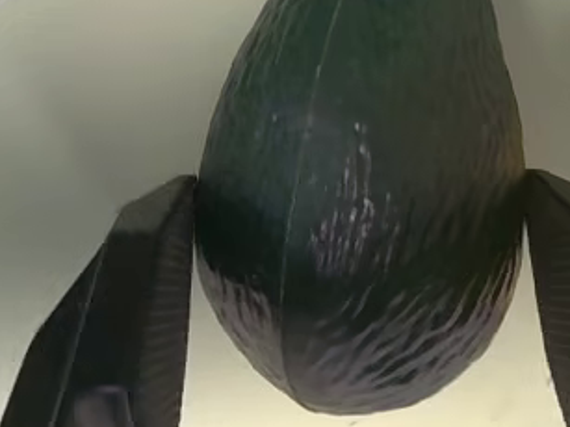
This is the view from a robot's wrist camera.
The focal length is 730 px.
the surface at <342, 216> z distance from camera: 10.4 cm
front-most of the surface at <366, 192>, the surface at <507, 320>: The surface at <366, 192>
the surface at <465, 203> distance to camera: 10.9 cm
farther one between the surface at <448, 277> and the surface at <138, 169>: The surface at <138, 169>
